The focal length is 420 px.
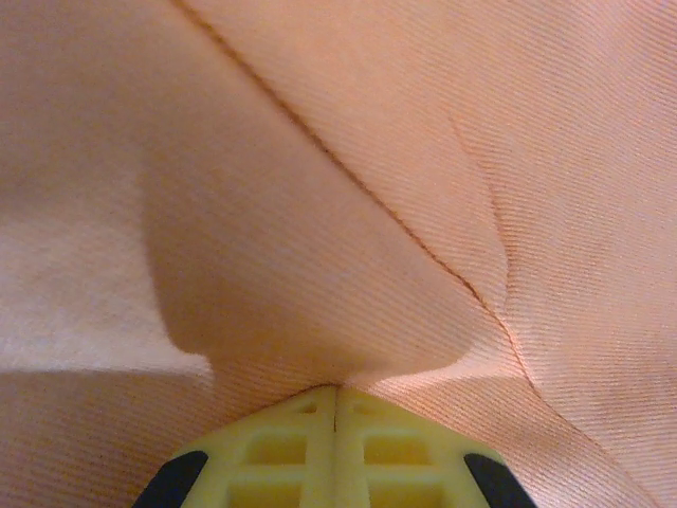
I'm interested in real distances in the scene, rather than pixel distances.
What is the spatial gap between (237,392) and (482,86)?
3.16 inches

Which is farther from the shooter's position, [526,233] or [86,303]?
[526,233]

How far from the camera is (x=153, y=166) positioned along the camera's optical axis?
0.223ft

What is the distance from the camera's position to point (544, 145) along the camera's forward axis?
0.093 m

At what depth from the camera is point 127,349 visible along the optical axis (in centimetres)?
7.2

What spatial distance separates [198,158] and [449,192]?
0.049 meters

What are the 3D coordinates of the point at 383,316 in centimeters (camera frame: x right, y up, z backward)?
(1.0, -1.1, -7.9)

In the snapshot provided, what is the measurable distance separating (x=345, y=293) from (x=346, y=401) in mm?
23

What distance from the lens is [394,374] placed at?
86 millimetres

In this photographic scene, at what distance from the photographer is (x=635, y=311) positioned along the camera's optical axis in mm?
103

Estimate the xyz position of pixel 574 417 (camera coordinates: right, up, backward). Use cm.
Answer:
(5.7, -3.8, -9.7)

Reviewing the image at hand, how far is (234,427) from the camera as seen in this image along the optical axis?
73 mm

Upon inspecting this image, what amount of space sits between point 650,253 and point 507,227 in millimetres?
45

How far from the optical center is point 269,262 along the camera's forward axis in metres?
0.074

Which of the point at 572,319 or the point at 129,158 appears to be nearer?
the point at 129,158

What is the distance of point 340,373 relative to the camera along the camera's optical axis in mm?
84

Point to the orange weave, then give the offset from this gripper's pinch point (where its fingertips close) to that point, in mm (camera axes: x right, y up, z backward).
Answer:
(316,159), offset (-3, 52, 19)
